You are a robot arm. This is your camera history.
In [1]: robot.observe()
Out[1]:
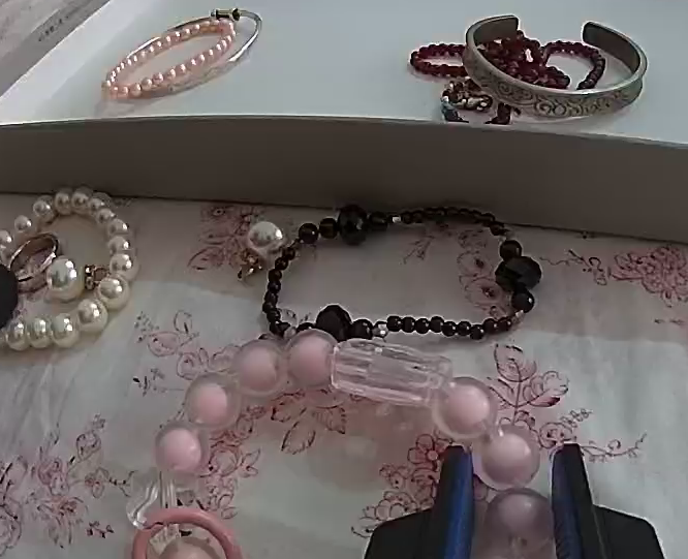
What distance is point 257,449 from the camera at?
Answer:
Roughly 14.0 cm
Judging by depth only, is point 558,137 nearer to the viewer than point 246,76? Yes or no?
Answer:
Yes
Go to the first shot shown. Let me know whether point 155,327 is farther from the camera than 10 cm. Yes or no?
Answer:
Yes
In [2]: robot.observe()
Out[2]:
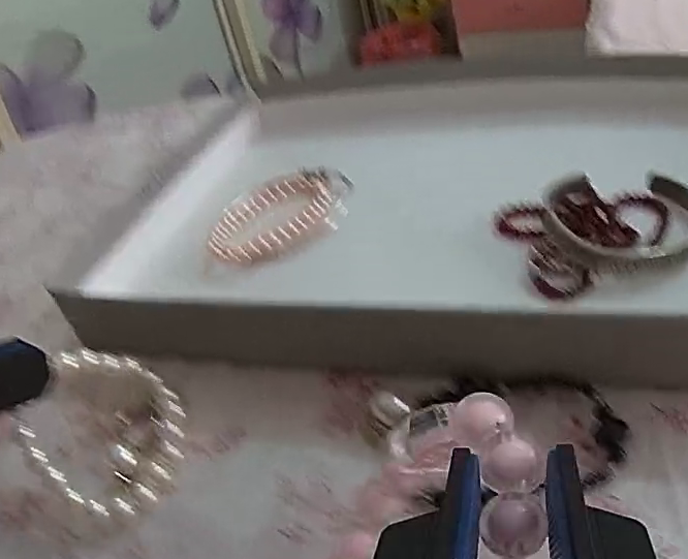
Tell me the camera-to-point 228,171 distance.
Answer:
Roughly 38.7 cm
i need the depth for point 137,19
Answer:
Roughly 132.5 cm
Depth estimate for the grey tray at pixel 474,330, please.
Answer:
Roughly 18.6 cm
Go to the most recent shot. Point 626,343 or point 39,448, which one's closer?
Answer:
Point 626,343
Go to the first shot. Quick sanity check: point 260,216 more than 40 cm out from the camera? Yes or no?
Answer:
No
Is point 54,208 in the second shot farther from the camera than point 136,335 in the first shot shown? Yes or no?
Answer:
Yes
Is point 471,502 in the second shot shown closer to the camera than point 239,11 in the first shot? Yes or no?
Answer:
Yes
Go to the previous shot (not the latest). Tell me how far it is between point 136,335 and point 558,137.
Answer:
Roughly 12.1 cm
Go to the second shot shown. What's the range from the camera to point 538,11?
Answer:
Roughly 177.4 cm
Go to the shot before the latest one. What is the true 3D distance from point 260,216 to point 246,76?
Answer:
Roughly 8.9 cm
